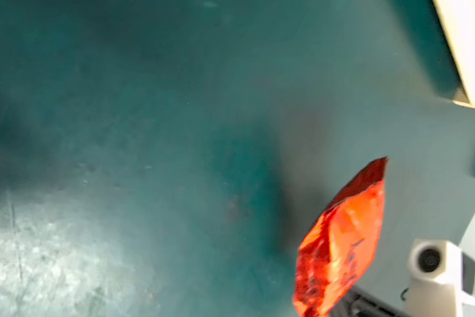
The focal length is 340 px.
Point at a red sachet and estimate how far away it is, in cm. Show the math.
Location: (335, 256)
Edge pixels: (296, 309), (384, 185)
Apparent size = sqrt((384 - 296)^2 + (309 - 185)^2) = 152 px
Actual size ≈ 8.5 cm
Distance = focal length * actual size / apparent size = 340 * 8.5 / 152 = 19.0 cm
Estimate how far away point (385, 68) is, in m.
0.234
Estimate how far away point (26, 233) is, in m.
0.118
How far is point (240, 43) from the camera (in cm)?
14.8
